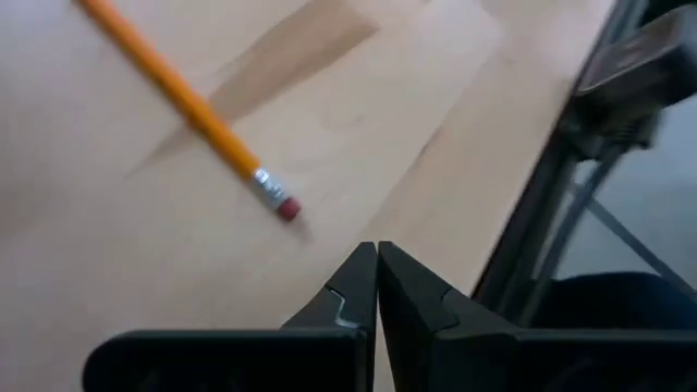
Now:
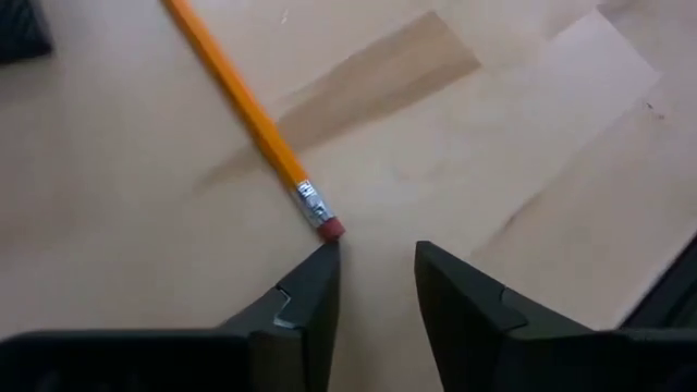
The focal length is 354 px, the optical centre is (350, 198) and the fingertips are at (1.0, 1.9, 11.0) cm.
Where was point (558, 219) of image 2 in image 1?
[455, 142]
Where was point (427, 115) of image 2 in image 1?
[342, 74]
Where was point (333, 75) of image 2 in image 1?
[253, 50]
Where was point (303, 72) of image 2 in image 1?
[223, 50]
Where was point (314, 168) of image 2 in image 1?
[249, 133]
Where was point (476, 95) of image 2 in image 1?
[378, 54]
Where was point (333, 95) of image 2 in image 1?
[256, 67]
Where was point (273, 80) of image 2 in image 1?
[196, 60]
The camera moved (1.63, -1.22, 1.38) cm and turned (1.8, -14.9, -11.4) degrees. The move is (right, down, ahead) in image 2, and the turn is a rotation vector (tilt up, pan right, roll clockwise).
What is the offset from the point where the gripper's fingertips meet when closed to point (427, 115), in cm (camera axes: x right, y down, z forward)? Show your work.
In image 1: (342, 74)
Lens distortion: small
Corrected for the turn = (342, 74) rotated by (-1.8, 14.9, 11.4) degrees = (459, 92)
Parallax in x = 459 − 427 = 32 px
Pixels from centre = 459 − 350 = 109 px
Depth = (focal length × move right − pixels from centre × move ahead) ÷ parallax = (354 × 1.63 − 109 × 1.38) ÷ 32 = (577.02 − 150.42) ÷ 32 = 426.6 ÷ 32 = 13.3 cm
Right of the camera = (x − centre x) × depth ÷ focal length = (427 − 350) × 13.3 ÷ 354 = 2.9 cm
Down from the camera = (y − centre y) × depth ÷ focal length = (115 − 198) × 13.3 ÷ 354 = -3.1 cm
From the fingertips = (right, down, depth) − fingertips = (2.9, -3.1, 13.3) − (1.0, 1.9, 11.0) = (1.9, -5.0, 2.3) cm
Between the fingers? no
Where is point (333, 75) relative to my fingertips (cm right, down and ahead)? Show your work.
In image 1: (253, 50)
Lens distortion: small
Corrected for the turn = (253, 50) rotated by (-1.8, 14.9, 11.4) degrees = (376, 60)
Parallax in x = 376 − 333 = 43 px
Pixels from centre = 376 − 350 = 26 px
Depth = (focal length × move right − pixels from centre × move ahead) ÷ parallax = (354 × 1.63 − 26 × 1.38) ÷ 43 = (577.02 − 35.88) ÷ 43 = 541.14 ÷ 43 = 12.6 cm
Right of the camera = (x − centre x) × depth ÷ focal length = (333 − 350) × 12.6 ÷ 354 = -0.6 cm
Down from the camera = (y − centre y) × depth ÷ focal length = (75 − 198) × 12.6 ÷ 354 = -4.4 cm
From the fingertips = (right, down, depth) − fingertips = (-0.6, -4.4, 12.6) − (1.0, 1.9, 11.0) = (-1.6, -6.3, 1.6) cm
Between the fingers? no
